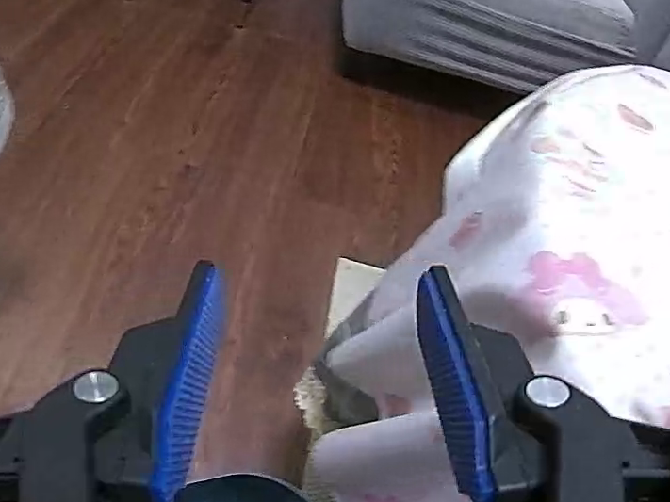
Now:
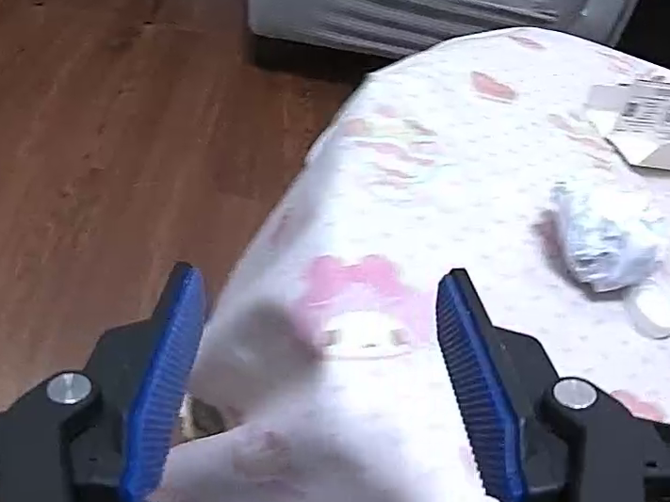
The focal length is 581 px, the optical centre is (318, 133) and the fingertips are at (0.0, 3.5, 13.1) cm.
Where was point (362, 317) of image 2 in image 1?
[581, 302]
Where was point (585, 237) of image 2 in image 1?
out of view
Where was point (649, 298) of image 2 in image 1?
out of view
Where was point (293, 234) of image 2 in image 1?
[504, 233]
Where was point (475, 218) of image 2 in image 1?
[641, 229]
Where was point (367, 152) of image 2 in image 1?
[558, 166]
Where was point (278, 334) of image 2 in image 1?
[495, 318]
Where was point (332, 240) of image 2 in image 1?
[547, 239]
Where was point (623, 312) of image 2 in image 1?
out of view
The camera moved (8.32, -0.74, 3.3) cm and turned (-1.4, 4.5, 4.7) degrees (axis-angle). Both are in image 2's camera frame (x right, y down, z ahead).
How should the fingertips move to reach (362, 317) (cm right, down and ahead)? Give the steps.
Same point in image 1: (581, 302)
Lens distortion: too large to triangulate
Estimated depth ~ 19.7 cm
Right of the camera ~ 1.5 cm
Down from the camera ~ 6.5 cm
From the fingertips = (right, down, depth) - fingertips = (1.5, 6.5, 19.7) - (0.0, 3.5, 13.1) = (1.5, 3.0, 6.6) cm
Would closing now pinch that exact spot? no
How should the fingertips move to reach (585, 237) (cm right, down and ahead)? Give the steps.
Same point in image 1: out of view, so can't triangulate
Estimated depth ~ 22.2 cm
Right of the camera ~ 11.2 cm
Down from the camera ~ 4.3 cm
From the fingertips = (right, down, depth) - fingertips = (11.2, 4.3, 22.2) - (0.0, 3.5, 13.1) = (11.2, 0.8, 9.1) cm
Would closing now pinch that exact spot? no
